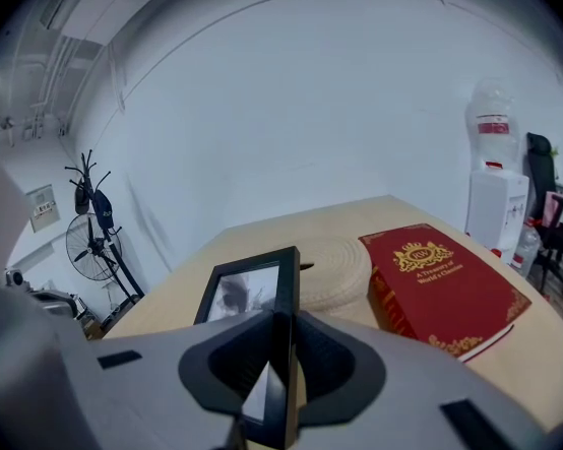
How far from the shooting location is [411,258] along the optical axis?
0.673ft

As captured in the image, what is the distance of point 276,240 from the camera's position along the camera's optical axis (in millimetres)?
563

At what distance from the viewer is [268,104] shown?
69.1cm

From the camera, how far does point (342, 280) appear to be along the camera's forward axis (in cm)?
16.3

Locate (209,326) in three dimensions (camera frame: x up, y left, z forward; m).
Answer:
(-0.054, 0.039, 0.069)

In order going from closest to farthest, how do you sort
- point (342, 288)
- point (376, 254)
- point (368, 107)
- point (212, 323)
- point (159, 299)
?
point (212, 323)
point (342, 288)
point (376, 254)
point (159, 299)
point (368, 107)

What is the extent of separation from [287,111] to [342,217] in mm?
602

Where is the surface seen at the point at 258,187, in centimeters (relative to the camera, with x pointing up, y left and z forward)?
(21.4, 13.0, 85.8)

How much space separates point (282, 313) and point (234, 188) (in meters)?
0.878

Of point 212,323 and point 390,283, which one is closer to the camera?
point 212,323

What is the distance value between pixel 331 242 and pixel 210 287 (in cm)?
19.2

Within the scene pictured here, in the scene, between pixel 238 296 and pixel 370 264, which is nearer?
pixel 238 296

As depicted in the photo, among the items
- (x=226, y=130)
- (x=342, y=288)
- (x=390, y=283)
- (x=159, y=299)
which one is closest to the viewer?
(x=342, y=288)

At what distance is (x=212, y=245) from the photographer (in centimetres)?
72.9

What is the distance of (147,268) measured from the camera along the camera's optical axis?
4.658 ft

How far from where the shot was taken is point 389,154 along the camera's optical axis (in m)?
0.658

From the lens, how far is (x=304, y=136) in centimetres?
72.1

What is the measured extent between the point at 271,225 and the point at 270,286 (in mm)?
648

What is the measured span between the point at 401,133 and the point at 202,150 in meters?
1.115

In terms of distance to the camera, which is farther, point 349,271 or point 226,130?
point 226,130

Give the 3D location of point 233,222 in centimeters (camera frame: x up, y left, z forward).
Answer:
(1.5, 31.3, 97.2)

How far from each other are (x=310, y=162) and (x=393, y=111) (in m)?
0.521

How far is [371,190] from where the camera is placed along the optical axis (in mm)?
741
